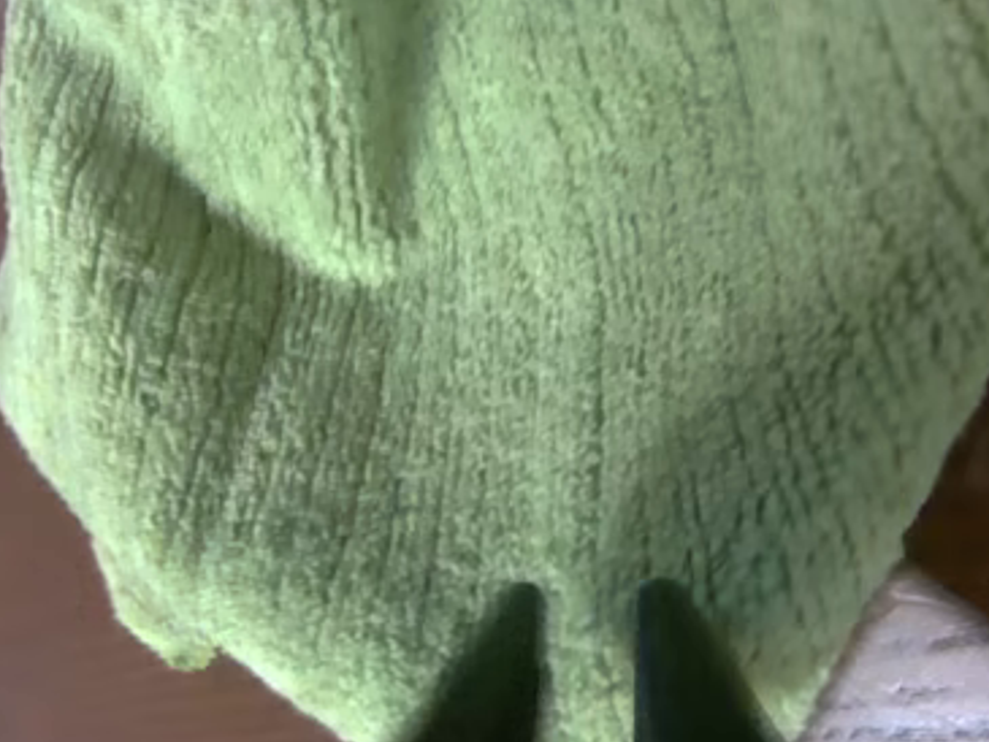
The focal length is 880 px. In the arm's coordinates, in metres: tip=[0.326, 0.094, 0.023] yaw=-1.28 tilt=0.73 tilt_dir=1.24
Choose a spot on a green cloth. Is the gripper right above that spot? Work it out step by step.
Green cloth: at (551, 150)
Spot straight below the gripper: (735, 569)
Gap right in the image ≈ -0.023 m
Gap up in the image ≈ 0.059 m
Image right, in the arm's axes = (cos(yaw), sin(yaw)) = (cos(-1.28), sin(-1.28)) = (0.287, -0.958)
Image up, in the arm's axes = (-sin(yaw), cos(yaw)) = (0.958, 0.287)
Move = gap right × image right + gap up × image up = -0.023 × (0.287, -0.958) + 0.059 × (0.958, 0.287) = (0.050, 0.039) m
Target = tip + move = (0.326, 0.094) + (0.050, 0.039) = (0.376, 0.133) m
Distance to move = √(0.050² + 0.039²) = 0.063 m
Lined up (within 0.02 m)? 0.063 ≥ 0.02, so no
